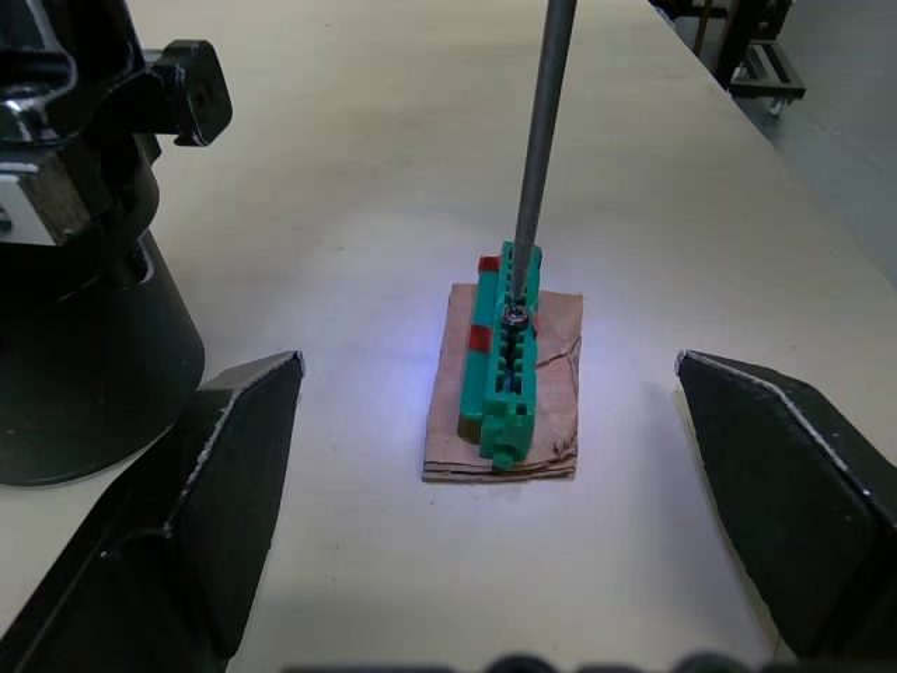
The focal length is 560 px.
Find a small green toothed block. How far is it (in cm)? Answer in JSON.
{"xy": [496, 417], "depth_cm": 9.1}
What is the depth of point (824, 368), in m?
0.110
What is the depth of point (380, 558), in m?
0.085
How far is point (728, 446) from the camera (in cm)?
8.4
